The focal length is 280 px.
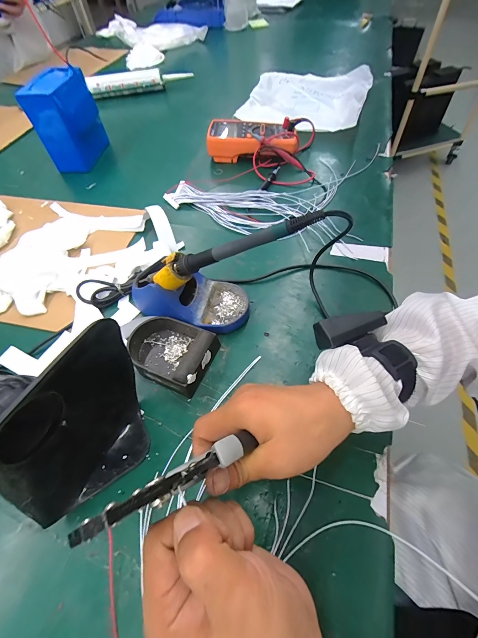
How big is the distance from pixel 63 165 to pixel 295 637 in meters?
0.768

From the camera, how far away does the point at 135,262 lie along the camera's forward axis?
0.441 metres

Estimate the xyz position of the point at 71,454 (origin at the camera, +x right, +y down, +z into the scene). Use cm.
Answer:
(-16.3, 13.2, 27.8)

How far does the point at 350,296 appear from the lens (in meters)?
0.398

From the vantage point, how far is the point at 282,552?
246 mm

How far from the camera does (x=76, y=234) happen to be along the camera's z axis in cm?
49.4

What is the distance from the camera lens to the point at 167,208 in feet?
1.740

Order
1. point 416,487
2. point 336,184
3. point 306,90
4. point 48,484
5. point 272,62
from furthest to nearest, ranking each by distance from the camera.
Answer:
point 272,62
point 306,90
point 336,184
point 416,487
point 48,484

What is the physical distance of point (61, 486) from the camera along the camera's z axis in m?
0.268

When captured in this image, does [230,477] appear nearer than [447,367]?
Yes

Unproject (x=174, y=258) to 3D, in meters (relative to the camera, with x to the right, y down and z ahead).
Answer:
(-0.076, -0.072, 0.338)

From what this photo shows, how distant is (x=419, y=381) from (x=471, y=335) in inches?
2.52

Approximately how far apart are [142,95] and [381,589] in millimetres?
1096

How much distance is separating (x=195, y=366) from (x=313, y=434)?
0.502ft

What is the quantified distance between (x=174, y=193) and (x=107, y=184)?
0.187 meters

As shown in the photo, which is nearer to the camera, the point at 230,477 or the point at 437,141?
the point at 230,477

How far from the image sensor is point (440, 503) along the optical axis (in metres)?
0.352

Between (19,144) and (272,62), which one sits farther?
(272,62)

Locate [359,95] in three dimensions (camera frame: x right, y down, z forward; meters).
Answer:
(0.292, -0.538, 0.688)

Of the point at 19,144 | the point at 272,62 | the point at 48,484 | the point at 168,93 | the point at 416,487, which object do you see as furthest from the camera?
the point at 272,62

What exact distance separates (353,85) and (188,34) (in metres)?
0.669

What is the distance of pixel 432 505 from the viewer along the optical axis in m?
0.353

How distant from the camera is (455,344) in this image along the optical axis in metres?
0.272
